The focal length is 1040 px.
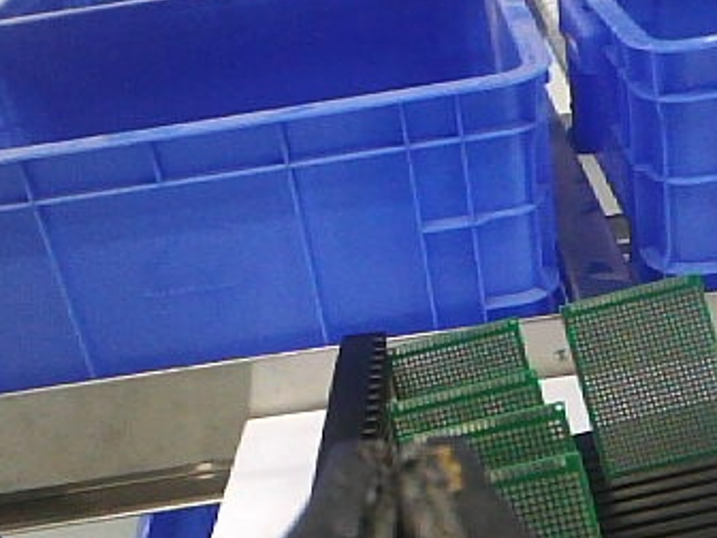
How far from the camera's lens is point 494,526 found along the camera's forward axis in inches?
3.86

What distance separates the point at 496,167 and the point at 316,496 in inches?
18.09

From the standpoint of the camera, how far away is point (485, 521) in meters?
0.099

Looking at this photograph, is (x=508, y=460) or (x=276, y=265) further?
(x=276, y=265)

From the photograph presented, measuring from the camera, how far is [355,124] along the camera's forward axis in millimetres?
542

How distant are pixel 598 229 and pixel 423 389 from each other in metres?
0.267

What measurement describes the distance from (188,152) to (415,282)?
0.144 meters

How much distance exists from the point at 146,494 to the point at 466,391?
1.046 ft

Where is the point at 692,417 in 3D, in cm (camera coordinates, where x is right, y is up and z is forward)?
(13.9, -6.2, 43.1)

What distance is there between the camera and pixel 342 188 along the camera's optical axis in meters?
0.561

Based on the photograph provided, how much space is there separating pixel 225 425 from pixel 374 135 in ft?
0.658

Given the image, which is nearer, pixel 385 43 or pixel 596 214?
pixel 596 214

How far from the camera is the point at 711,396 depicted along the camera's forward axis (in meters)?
0.431

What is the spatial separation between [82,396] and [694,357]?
1.162 feet

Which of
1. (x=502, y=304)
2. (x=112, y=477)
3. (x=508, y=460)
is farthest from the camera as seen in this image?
(x=112, y=477)

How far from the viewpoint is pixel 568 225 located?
2.251 ft

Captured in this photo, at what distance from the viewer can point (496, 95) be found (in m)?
0.533

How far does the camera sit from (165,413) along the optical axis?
24.40 inches

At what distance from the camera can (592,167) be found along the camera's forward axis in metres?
0.791

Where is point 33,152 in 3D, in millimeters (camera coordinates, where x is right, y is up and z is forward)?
(-169, 60, 553)

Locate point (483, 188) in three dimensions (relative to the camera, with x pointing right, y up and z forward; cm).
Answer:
(6.7, 4.3, 56.2)

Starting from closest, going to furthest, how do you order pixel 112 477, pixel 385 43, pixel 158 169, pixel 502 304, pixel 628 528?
pixel 628 528 < pixel 158 169 < pixel 502 304 < pixel 112 477 < pixel 385 43
